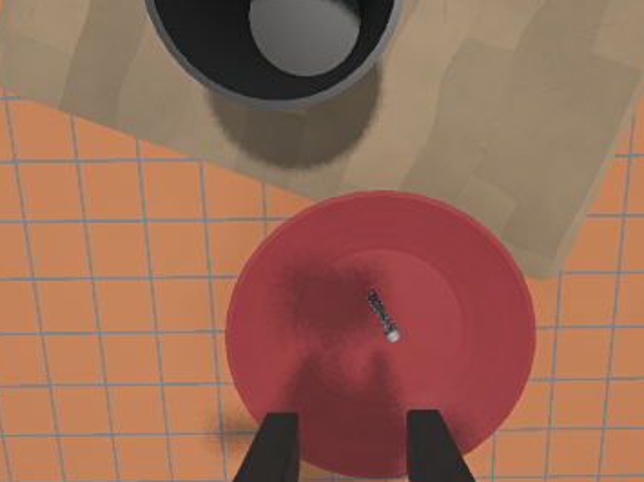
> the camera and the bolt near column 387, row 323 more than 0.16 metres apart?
Yes
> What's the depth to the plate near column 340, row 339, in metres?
0.313 metres
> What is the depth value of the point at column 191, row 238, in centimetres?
31.0 centimetres
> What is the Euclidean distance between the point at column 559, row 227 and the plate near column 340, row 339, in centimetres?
14.0 centimetres
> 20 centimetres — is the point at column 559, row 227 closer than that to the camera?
No
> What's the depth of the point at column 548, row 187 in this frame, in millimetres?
286 millimetres
